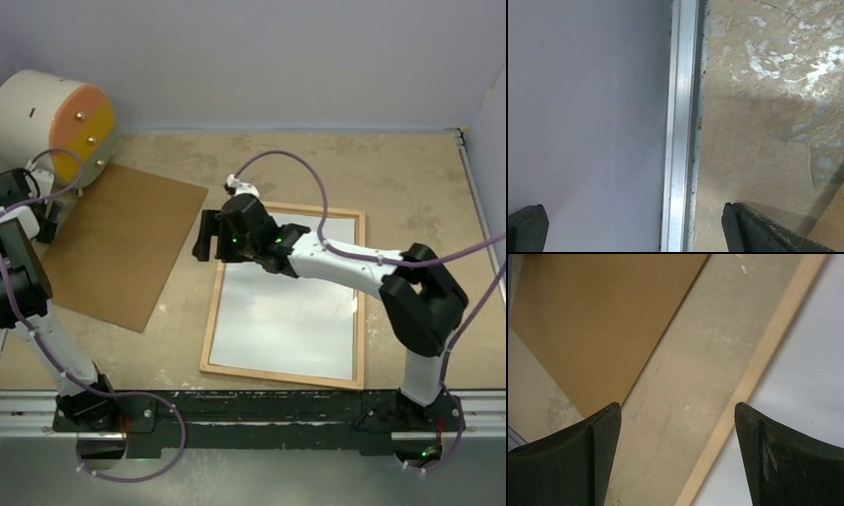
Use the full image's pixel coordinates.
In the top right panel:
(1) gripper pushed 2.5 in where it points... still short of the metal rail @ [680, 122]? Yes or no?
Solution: No.
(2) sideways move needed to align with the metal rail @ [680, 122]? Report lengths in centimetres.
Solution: Should be 2.1 cm to the right.
